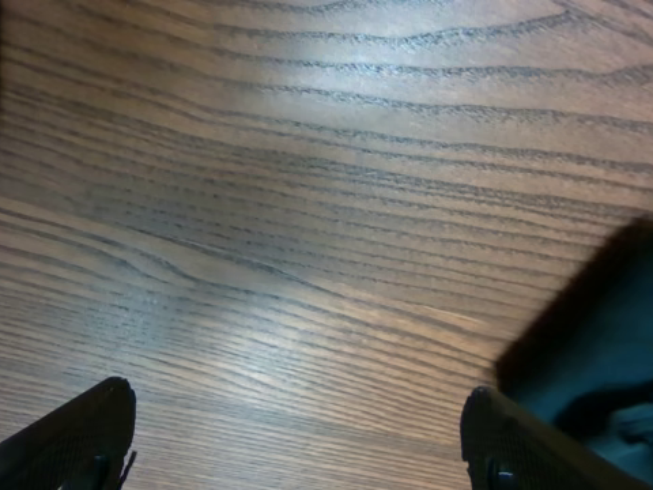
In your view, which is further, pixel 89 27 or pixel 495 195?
pixel 495 195

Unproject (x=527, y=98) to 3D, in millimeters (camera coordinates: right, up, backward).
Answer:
(72, 52, -162)

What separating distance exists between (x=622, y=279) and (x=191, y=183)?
0.18 meters

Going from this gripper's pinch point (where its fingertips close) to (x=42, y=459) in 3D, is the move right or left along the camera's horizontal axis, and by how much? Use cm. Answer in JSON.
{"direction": "left", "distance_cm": 3.5}

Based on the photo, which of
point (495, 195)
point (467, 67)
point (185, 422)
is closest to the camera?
point (467, 67)

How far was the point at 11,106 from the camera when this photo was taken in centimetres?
13.7

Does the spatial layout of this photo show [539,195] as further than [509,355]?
No

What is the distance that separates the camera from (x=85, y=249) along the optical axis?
0.16 meters

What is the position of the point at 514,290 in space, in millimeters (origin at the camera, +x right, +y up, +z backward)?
(82, -20, -197)

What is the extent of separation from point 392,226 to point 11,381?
0.564ft

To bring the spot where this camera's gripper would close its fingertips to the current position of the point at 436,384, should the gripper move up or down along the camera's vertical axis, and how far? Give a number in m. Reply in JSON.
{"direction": "down", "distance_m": 0.032}

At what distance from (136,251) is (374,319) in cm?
10.1

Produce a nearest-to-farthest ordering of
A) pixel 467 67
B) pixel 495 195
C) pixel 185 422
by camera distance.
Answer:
pixel 467 67
pixel 495 195
pixel 185 422

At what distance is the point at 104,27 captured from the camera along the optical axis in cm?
13.2

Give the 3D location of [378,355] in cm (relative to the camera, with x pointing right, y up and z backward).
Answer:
(2.3, -5.0, -20.1)

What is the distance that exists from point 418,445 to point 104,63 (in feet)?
0.72

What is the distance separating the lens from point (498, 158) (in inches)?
6.69

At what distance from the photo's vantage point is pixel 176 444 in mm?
206

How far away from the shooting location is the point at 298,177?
0.16 m

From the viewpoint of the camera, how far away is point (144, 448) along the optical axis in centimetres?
20.4

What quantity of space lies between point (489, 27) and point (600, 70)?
0.05 meters

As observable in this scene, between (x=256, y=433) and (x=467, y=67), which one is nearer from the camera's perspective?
(x=467, y=67)

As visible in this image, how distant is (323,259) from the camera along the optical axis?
0.580ft

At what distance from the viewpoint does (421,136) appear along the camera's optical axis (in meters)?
0.16

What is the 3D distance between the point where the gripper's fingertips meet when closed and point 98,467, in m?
0.04

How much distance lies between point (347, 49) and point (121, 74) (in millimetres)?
74

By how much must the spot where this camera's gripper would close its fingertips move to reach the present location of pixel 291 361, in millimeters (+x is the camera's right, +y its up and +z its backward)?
(-9, -17, -100)
